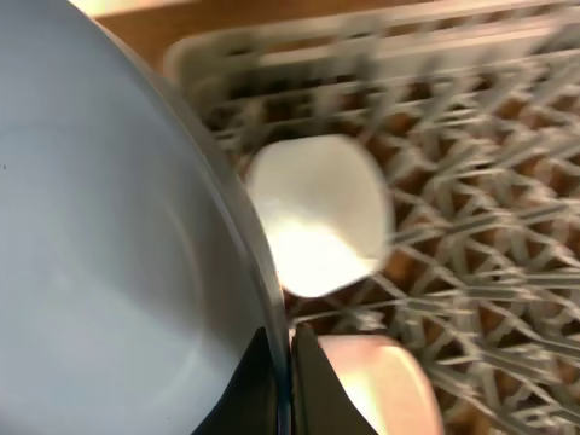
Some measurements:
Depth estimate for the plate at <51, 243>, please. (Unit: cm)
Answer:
12.2 cm
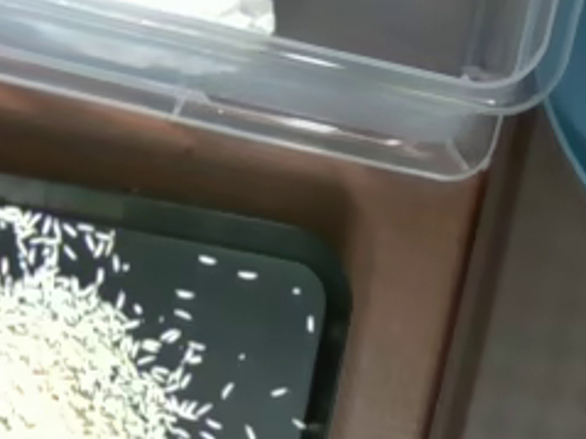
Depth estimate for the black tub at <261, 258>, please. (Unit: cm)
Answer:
31.5 cm
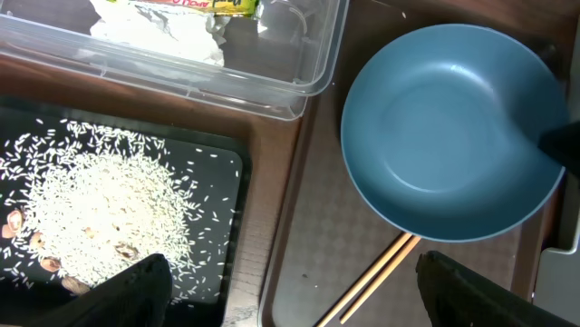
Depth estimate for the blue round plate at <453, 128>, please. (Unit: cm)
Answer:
32.3 cm
